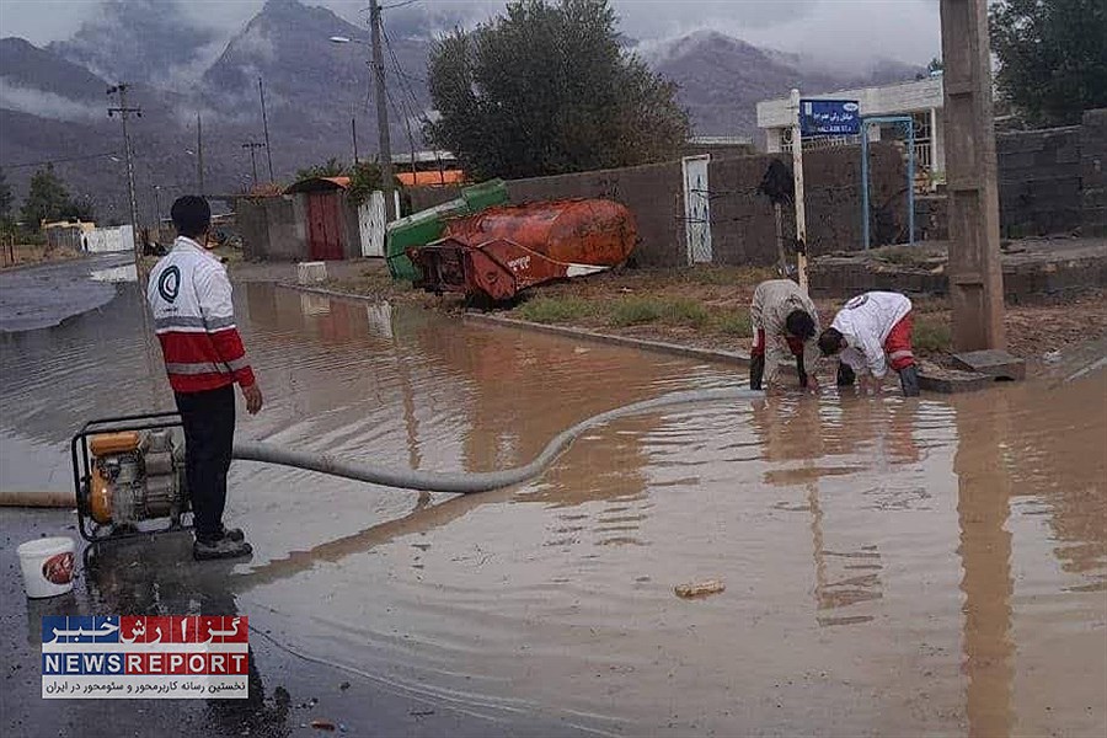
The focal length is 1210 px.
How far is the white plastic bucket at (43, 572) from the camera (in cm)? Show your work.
Edges: (47, 537), (47, 598)
Actual span: about 27.5 cm
Span in pixels = 598 - 537 = 61 px
Distance = focal length * actual span / span in pixels = 1210 * 27.5 / 61 = 545.5 cm
